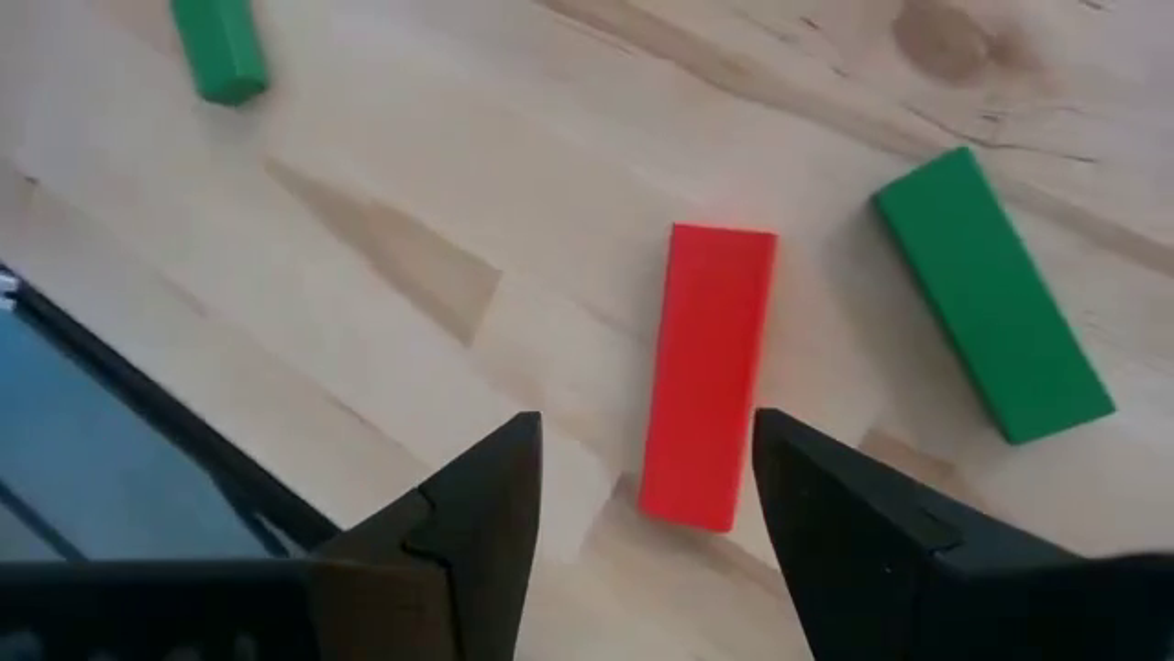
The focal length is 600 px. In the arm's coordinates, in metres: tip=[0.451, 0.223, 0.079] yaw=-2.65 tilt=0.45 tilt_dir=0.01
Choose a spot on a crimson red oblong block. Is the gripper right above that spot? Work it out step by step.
Crimson red oblong block: at (707, 375)
Where the gripper would land: (731, 360)
Gap right in the picture ~ -0.007 m
Gap up in the picture ~ -0.005 m
Picture right, in the arm's axes = (cos(yaw), sin(yaw)) = (cos(-2.65), sin(-2.65)) = (-0.882, -0.472)
Picture up, in the arm's axes = (-sin(yaw), cos(yaw)) = (0.472, -0.882)
Move = gap right * picture right + gap up * picture up = -0.007 * (-0.882, -0.472) + (-0.005) * (0.472, -0.882) = (0.004, 0.008) m
Goal = tip + move = (0.451, 0.223) + (0.004, 0.008) = (0.455, 0.231) m
Distance to move = sqrt(0.004**2 + 0.008**2) = 0.009 m
Lined up (within 0.02 m)? 0.009 < 0.02, so yes
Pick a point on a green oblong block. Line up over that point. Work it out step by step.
Green oblong block: at (993, 292)
Where the gripper would land: (731, 360)
Gap right in the picture ~ 0.065 m
Gap up in the picture ~ 0.022 m
Picture right, in the arm's axes = (cos(yaw), sin(yaw)) = (cos(-2.65), sin(-2.65)) = (-0.882, -0.472)
Picture up, in the arm's axes = (-sin(yaw), cos(yaw)) = (0.472, -0.882)
Move = gap right * picture right + gap up * picture up = 0.065 * (-0.882, -0.472) + 0.022 * (0.472, -0.882) = (-0.047, -0.050) m
Goal = tip + move = (0.451, 0.223) + (-0.047, -0.050) = (0.404, 0.173) m
Distance to move = sqrt((-0.047)**2 + (-0.050)**2) = 0.069 m
Lined up before the move (within 0.02 m)? 0.069 >= 0.02, so no
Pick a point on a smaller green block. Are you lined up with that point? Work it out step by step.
Smaller green block: at (219, 44)
Where the gripper would land: (731, 360)
Gap right in the picture ~ -0.198 m
Gap up in the picture ~ 0.107 m
Picture right, in the arm's axes = (cos(yaw), sin(yaw)) = (cos(-2.65), sin(-2.65)) = (-0.882, -0.472)
Picture up, in the arm's axes = (-sin(yaw), cos(yaw)) = (0.472, -0.882)
Move = gap right * picture right + gap up * picture up = -0.198 * (-0.882, -0.472) + 0.107 * (0.472, -0.882) = (0.225, -0.001) m
Goal = tip + move = (0.451, 0.223) + (0.225, -0.001) = (0.676, 0.222) m
Distance to move = sqrt(0.225**2 + (-0.001)**2) = 0.225 m
Lined up (within 0.02 m)? 0.225 >= 0.02, so no
